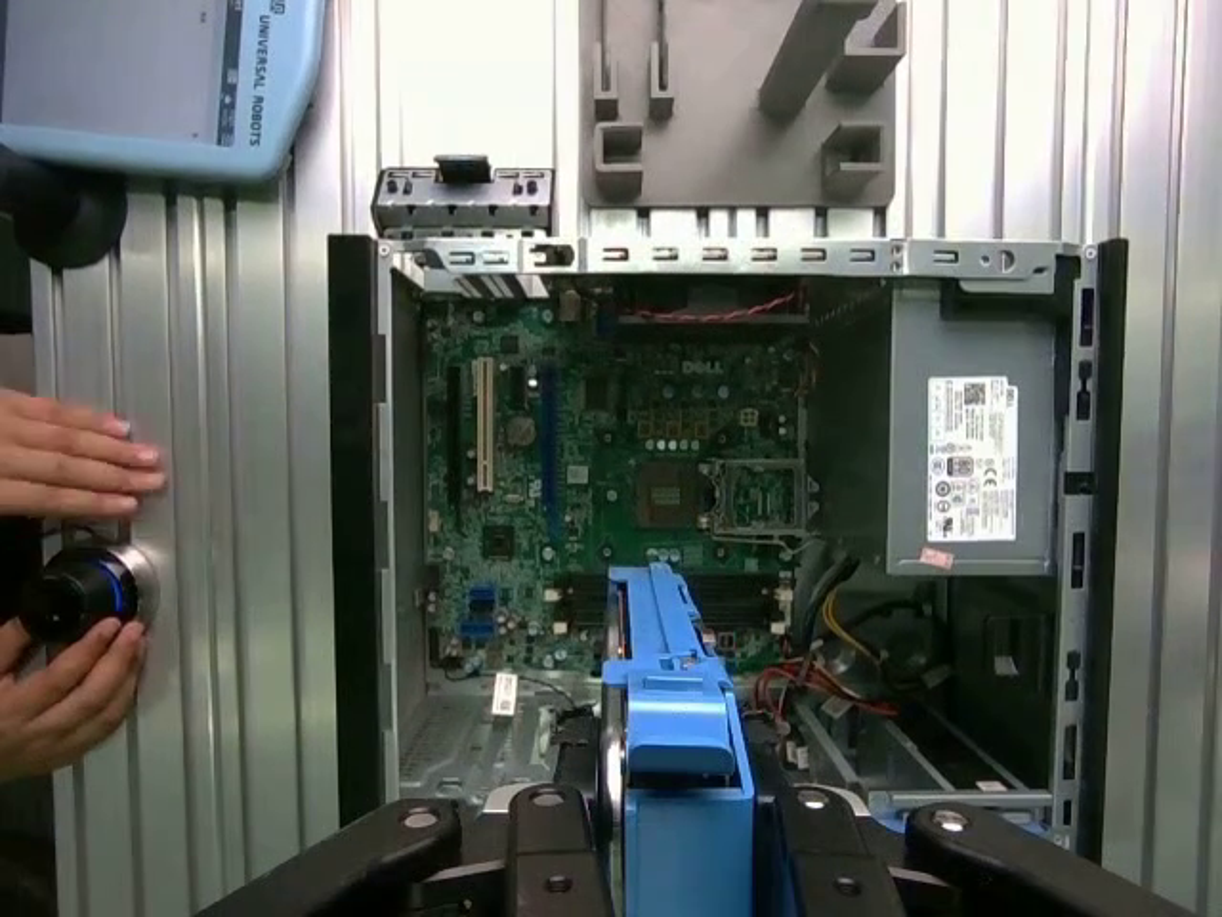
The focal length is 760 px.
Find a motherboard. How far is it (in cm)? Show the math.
Pixel: (600, 438)
Edge pixels: (428, 482), (810, 482)
Apparent span = 810 - 428 = 382 px
Physical span ≈ 24.7 cm
Depth = focal length · physical span / apparent span = 760 · 24.7 / 382 = 49.1 cm
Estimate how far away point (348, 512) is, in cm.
34.2
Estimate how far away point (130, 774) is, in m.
0.524
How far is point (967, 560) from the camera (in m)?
0.357
